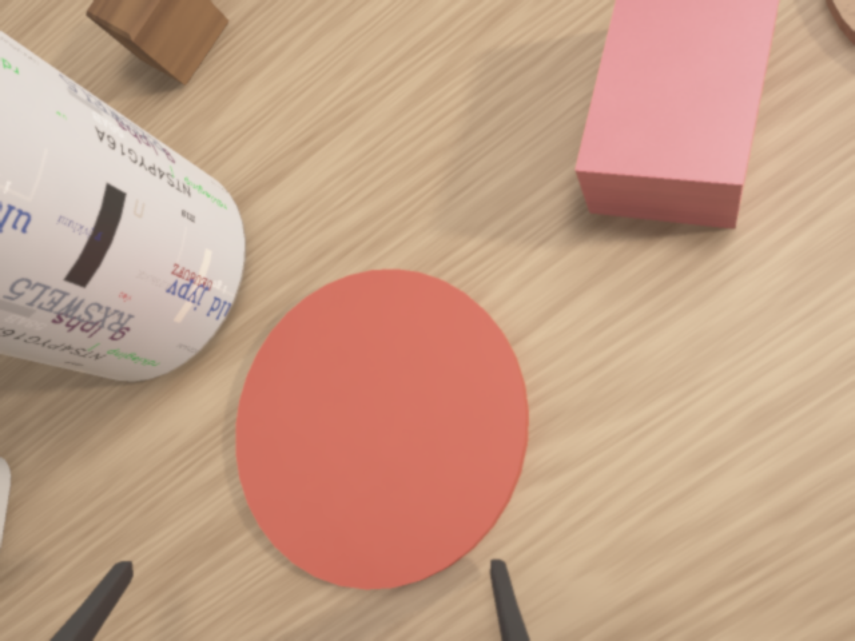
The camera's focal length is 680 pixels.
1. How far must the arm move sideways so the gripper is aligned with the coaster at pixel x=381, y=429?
right by 1.5 cm
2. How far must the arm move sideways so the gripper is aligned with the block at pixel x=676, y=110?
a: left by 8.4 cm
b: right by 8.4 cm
b
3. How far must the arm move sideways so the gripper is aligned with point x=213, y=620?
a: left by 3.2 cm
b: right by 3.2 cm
a
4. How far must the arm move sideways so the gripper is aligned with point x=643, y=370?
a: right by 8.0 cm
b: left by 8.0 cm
a
